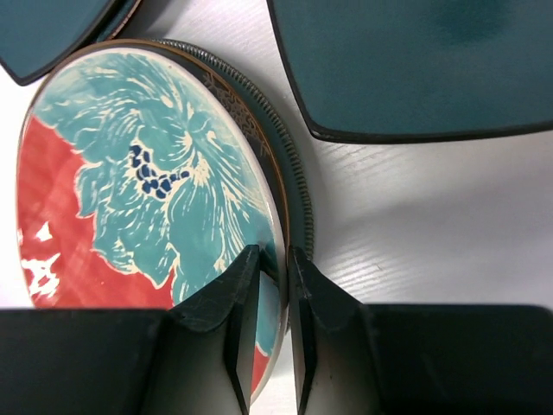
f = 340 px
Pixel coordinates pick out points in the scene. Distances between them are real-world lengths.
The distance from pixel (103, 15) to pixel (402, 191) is 19.2 cm.
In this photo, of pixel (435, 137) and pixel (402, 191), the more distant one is pixel (402, 191).
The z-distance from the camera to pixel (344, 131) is 14.1 cm.
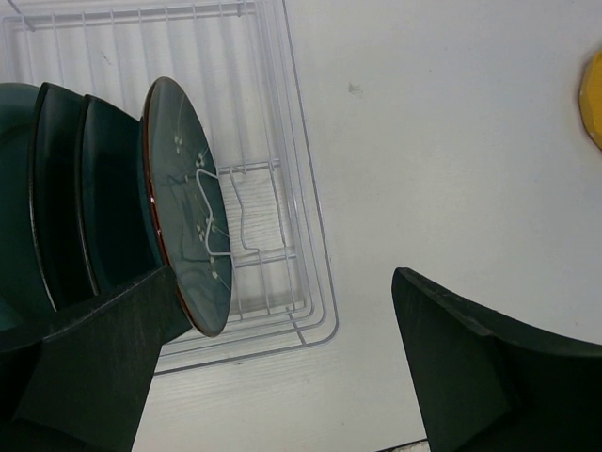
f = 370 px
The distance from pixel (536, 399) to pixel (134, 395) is 10.8 cm.
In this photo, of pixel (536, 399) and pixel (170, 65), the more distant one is pixel (170, 65).
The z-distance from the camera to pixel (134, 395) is 11.4 cm.
